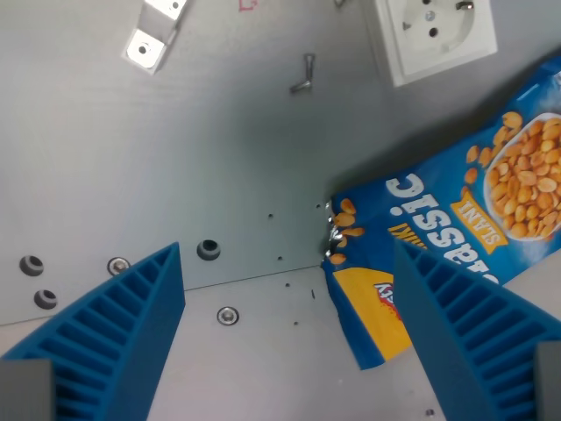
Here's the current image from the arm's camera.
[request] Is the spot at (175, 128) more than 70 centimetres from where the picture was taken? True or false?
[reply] False.
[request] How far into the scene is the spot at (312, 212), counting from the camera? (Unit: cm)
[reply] The depth is 39.5 centimetres.
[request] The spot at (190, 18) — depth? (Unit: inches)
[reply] About 13.3 inches.
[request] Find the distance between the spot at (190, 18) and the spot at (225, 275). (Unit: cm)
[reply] Somewhere around 18.7 centimetres.
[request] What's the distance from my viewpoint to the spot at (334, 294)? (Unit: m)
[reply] Its depth is about 0.391 metres.
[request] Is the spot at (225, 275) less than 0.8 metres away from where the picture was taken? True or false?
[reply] True.
